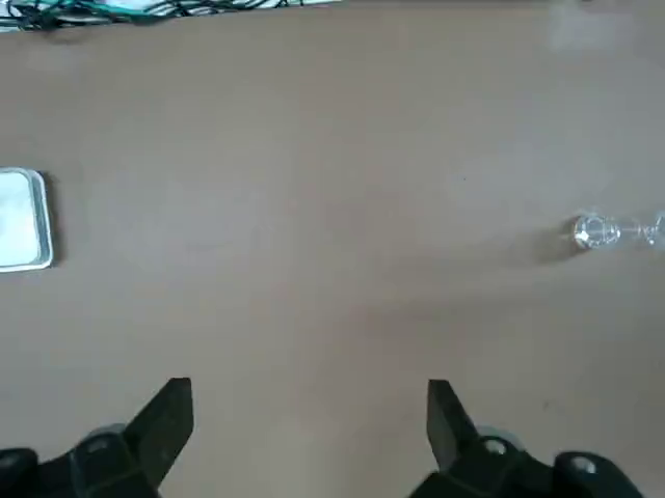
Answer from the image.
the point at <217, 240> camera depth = 640 millimeters
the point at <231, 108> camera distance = 633 millimeters
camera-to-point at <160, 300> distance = 639 millimeters
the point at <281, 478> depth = 657 millimeters
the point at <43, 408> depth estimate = 638 millimeters
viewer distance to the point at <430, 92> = 644 millimeters
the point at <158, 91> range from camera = 628 millimeters
